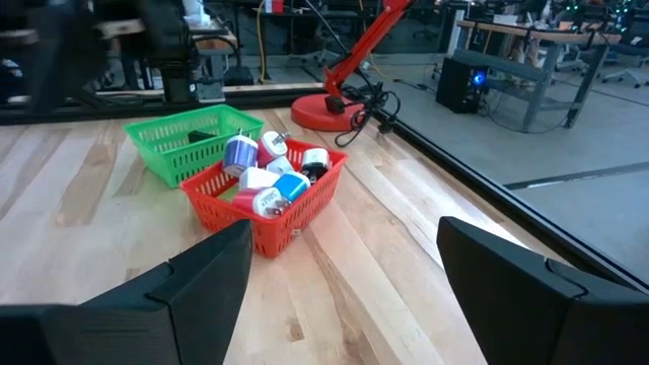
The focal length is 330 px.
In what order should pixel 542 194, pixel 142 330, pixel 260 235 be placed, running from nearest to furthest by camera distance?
pixel 142 330
pixel 260 235
pixel 542 194

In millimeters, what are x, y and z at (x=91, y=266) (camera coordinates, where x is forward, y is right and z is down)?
(294, -209, 76)

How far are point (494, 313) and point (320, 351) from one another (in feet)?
0.613

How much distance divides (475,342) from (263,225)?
18.8 cm

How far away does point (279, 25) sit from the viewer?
176.08 inches

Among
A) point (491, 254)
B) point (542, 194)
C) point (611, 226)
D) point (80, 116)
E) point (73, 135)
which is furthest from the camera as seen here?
point (542, 194)

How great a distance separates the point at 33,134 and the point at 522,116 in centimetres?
368.3

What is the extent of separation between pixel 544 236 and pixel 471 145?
2487 mm

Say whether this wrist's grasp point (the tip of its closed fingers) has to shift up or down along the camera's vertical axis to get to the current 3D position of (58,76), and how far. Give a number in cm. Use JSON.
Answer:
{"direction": "up", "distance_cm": 9.5}

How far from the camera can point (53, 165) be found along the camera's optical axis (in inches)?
17.39

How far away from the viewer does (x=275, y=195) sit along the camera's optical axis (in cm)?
28.8

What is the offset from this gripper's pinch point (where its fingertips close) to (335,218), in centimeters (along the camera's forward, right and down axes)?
(26.4, 0.2, 2.3)

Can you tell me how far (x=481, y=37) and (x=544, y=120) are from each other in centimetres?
107.6

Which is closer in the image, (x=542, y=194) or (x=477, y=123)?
(x=542, y=194)

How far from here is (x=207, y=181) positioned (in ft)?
1.104

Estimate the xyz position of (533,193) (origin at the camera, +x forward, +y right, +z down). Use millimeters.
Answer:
(2024, 1293, 69)

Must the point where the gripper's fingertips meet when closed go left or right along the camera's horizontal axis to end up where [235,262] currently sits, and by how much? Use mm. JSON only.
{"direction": "left", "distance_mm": 34}

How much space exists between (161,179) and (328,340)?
30.3 cm

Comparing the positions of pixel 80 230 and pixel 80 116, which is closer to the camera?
pixel 80 230

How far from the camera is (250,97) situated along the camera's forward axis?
2.266 feet

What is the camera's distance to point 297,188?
1.007ft

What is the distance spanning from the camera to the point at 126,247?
316 mm

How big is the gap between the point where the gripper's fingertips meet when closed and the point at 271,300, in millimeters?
189

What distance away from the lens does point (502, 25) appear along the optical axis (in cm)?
305.9

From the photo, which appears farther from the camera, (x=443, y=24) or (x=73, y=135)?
(x=443, y=24)

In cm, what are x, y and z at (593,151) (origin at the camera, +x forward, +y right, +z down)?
(263.0, 216.8, -24.4)

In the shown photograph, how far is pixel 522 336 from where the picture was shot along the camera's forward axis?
0.229 feet
